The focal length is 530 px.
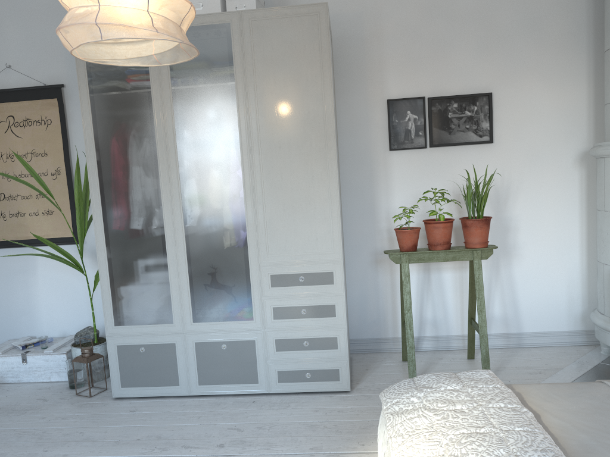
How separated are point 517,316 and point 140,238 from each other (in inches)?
159

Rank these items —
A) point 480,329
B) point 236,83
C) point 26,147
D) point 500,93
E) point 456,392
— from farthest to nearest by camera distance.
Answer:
point 26,147 > point 500,93 > point 480,329 > point 236,83 > point 456,392

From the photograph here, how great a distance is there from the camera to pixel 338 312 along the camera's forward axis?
301 cm

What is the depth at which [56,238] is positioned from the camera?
3850 mm

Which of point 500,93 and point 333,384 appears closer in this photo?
point 333,384

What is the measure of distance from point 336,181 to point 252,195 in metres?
0.48

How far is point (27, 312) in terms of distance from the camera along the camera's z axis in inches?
156

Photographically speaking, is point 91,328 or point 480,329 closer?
point 480,329

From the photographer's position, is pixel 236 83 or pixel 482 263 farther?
pixel 482 263

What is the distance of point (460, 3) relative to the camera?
3.46 m

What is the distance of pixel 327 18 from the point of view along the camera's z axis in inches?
111

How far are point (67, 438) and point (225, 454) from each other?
896 mm

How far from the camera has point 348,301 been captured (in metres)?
3.75

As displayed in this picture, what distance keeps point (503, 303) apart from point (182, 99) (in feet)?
13.3

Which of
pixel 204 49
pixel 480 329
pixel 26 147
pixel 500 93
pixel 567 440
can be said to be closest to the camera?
pixel 567 440

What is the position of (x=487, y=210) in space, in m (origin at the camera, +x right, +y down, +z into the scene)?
(1.24, -0.19, 3.60)

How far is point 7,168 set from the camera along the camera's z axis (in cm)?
381

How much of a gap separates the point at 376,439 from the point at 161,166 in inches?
72.9

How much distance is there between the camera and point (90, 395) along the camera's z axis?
3.25 meters

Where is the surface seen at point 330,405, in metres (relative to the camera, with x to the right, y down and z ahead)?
(0.14, 0.92, 2.91)

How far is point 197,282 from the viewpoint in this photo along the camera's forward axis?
219 inches

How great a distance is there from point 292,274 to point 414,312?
1.15 metres

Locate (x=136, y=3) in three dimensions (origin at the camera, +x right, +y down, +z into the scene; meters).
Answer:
(-0.38, -0.53, 1.20)
